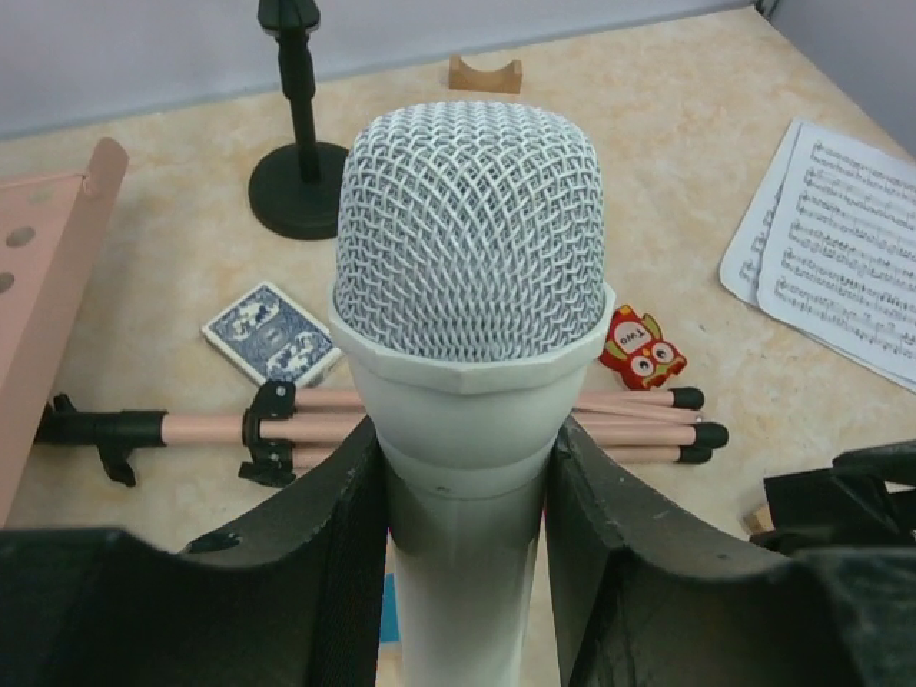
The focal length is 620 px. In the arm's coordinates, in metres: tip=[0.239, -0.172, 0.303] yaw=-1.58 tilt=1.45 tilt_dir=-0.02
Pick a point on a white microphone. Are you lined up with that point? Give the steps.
White microphone: at (471, 301)
Going straight down, the gripper lands at: (470, 423)
Gap right in the image ≈ -0.007 m
Gap up in the image ≈ -0.014 m (measured parallel to the ground, though from here the point appears above the landing spot)
Image right, in the arm's axes = (cos(yaw), sin(yaw)) = (cos(-1.58), sin(-1.58)) = (-0.009, -1.000)
Image up, in the arm's axes = (-sin(yaw), cos(yaw)) = (1.000, -0.009)
Move = gap right · image right + gap up · image up = -0.007 · (-0.009, -1.000) + (-0.014) · (1.000, -0.009) = (-0.014, 0.007) m
New position = tip + move = (0.239, -0.172) + (-0.014, 0.007) = (0.225, -0.165) m
Distance to move = √((-0.014)² + 0.007²) = 0.016 m
Lined up (within 0.02 m)? 0.016 < 0.02, so yes
